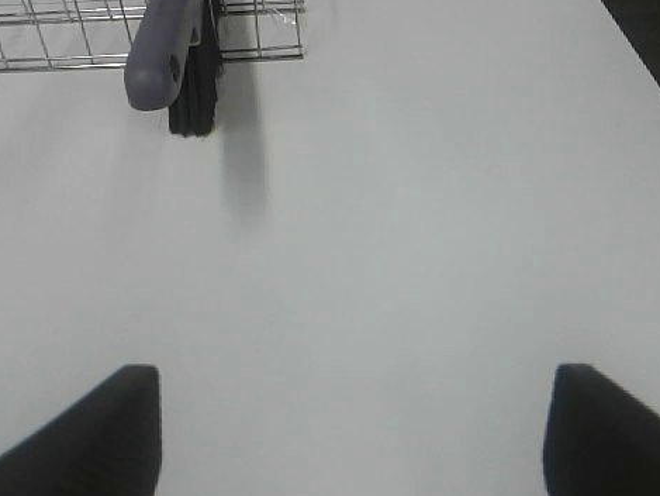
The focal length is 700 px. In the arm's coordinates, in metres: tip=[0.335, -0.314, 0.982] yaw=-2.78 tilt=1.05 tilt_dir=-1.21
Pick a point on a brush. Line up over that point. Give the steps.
Brush: at (178, 23)
Spot straight below the gripper: below the image
Error right in the image ≈ -0.104 m
Error up in the image ≈ 0.332 m
Image right, in the arm's axes = (cos(yaw), sin(yaw)) = (cos(-2.78), sin(-2.78)) = (-0.935, -0.354)
Image up, in the arm's axes = (-sin(yaw), cos(yaw)) = (0.354, -0.935)
Move = error right · image right + error up · image up = -0.104 · (-0.935, -0.354) + 0.332 · (0.354, -0.935) = (0.215, -0.274) m
Goal = tip + move = (0.335, -0.314) + (0.215, -0.274) = (0.550, -0.588) m
Distance to move = √(0.215² + (-0.274)²) = 0.348 m
Lined up already (within 0.02 m)? 0.348 ≥ 0.02, so no
